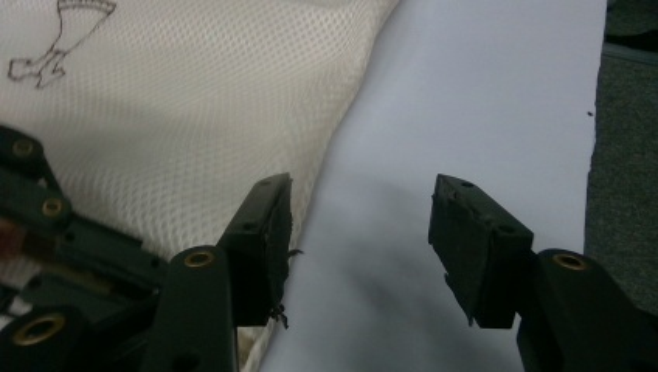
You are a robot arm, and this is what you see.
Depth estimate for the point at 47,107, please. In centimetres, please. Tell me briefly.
18.9 centimeters, roughly.
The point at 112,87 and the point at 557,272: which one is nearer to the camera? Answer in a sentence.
That's the point at 557,272.
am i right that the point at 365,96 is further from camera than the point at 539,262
Yep.
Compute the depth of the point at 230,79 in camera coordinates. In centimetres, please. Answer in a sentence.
The camera is 18.6 centimeters from the point at 230,79.
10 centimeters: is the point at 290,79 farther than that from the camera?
Yep.
